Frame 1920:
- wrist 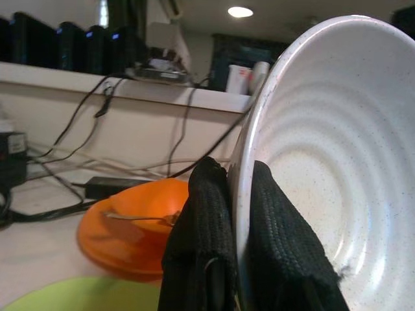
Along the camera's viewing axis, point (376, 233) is 16 cm out.
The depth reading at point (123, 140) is 58 cm.
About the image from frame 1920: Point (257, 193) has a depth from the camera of 7 cm.
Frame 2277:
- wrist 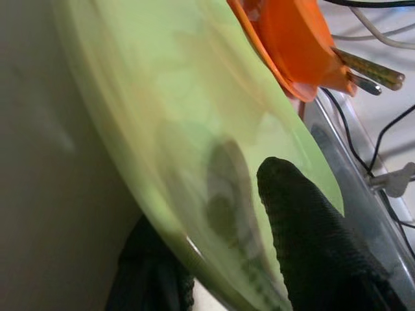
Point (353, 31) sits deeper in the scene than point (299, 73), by 15 cm.
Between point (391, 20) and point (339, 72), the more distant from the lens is point (391, 20).
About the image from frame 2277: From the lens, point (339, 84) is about 26 cm away.
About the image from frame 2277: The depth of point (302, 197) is 7 cm.
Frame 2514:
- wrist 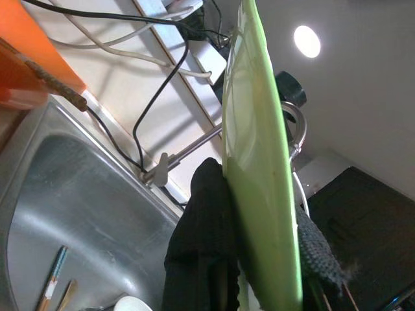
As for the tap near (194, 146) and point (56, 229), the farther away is the tap near (194, 146).
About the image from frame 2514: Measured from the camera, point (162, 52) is 50 cm away.
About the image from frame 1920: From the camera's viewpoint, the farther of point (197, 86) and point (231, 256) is point (197, 86).
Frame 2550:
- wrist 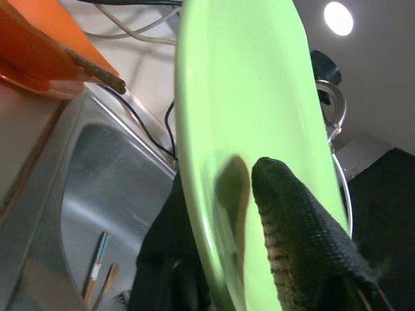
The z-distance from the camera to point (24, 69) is 25 cm.
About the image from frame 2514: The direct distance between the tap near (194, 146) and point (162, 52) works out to 20 cm.
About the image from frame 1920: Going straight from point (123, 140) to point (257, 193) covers 55 cm.
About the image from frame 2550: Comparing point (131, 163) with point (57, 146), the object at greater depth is point (131, 163).
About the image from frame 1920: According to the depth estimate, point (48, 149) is 57 cm from the camera.
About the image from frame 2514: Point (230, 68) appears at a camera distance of 9 cm.
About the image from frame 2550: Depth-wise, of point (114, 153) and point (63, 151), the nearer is point (63, 151).
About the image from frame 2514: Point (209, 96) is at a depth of 56 cm.
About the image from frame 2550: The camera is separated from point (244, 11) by 12 cm.
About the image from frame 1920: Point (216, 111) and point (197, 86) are 7 cm apart.
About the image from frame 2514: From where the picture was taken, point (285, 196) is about 5 cm away.
